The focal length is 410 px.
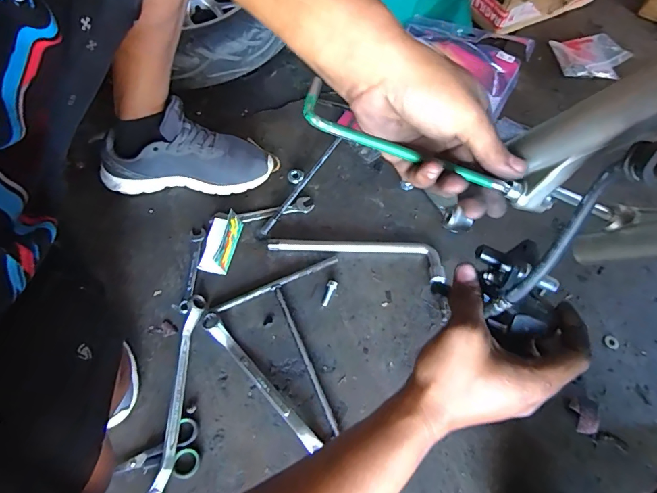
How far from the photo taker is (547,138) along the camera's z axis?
0.270m

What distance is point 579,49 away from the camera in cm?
84.7

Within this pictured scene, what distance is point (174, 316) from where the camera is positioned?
588 millimetres

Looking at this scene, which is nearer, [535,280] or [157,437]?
[535,280]

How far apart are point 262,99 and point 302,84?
0.287 feet

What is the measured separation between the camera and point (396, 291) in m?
0.603

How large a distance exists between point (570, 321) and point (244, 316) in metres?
0.407

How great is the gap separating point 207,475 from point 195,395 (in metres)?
0.090

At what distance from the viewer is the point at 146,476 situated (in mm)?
488

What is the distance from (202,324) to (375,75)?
0.433m

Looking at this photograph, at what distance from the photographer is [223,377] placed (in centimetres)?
54.9

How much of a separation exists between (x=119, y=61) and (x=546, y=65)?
81.9 centimetres

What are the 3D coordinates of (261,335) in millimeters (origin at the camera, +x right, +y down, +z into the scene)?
(-91, 119, 574)

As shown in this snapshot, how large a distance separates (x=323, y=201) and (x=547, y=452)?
457 millimetres

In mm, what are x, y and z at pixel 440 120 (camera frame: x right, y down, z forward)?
(72, -81, 260)

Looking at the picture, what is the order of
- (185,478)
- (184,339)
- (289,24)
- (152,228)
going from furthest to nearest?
(152,228) → (184,339) → (185,478) → (289,24)

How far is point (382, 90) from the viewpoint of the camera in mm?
263

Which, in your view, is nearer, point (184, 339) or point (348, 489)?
point (348, 489)

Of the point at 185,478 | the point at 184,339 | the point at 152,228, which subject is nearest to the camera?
the point at 185,478

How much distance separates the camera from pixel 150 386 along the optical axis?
21.41 inches

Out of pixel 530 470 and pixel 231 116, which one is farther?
pixel 231 116

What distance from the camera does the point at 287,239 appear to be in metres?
0.636

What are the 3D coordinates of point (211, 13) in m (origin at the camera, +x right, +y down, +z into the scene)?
(-0.244, -0.486, 0.838)
